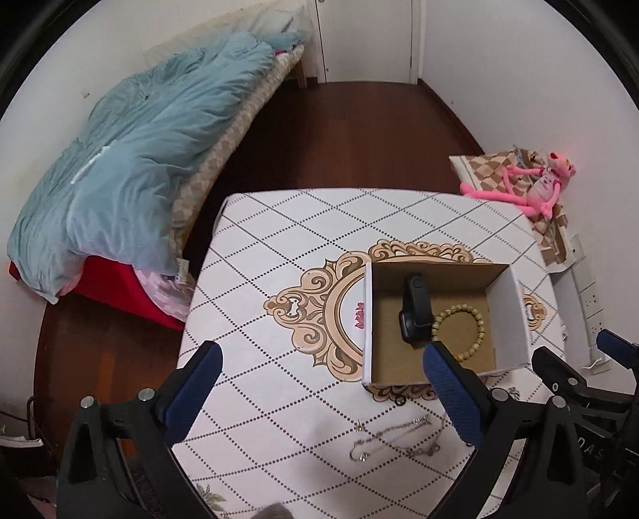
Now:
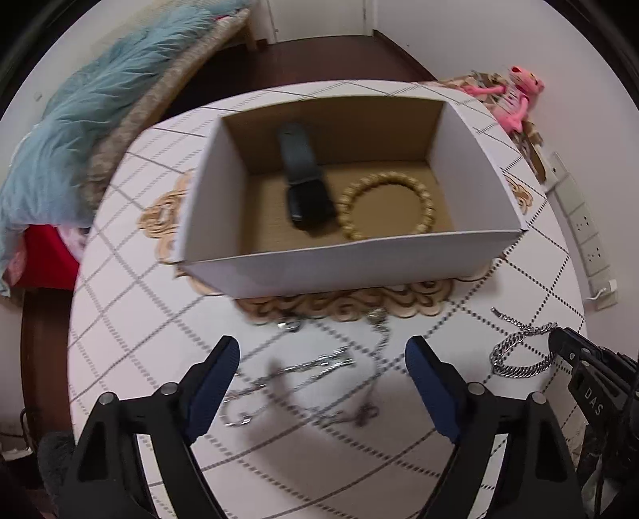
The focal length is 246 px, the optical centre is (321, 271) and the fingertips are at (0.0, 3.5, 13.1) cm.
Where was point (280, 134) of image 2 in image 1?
[411, 284]
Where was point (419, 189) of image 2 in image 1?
[478, 318]
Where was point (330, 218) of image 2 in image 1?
[426, 338]
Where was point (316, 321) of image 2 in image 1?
[413, 399]
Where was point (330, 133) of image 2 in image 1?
[434, 279]
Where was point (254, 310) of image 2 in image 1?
[377, 392]
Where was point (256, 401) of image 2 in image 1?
[373, 445]
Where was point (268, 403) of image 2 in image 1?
[381, 446]
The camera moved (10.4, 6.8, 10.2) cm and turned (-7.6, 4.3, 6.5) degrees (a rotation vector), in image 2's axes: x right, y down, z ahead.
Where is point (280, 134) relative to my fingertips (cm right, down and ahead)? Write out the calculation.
In image 1: (411, 284)
Lens distortion: too large to triangulate
Depth by eye ≈ 15.0 cm
Right of the camera ≈ -2.8 cm
Down from the camera ≈ -9.5 cm
Offset = (right, down, depth) - fingertips = (-2.8, -9.5, 15.0) - (0.0, 3.5, 13.1) = (-2.8, -13.0, 1.9) cm
Between the fingers? no
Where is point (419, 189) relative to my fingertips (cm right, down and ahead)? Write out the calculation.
In image 1: (478, 318)
Lens distortion: too large to triangulate
Depth by eye ≈ 18.1 cm
Right of the camera ≈ 8.0 cm
Down from the camera ≈ -6.6 cm
Offset = (right, down, depth) - fingertips = (8.0, -6.6, 18.1) - (0.0, 3.5, 13.1) = (8.0, -10.1, 5.0) cm
Between the fingers? no
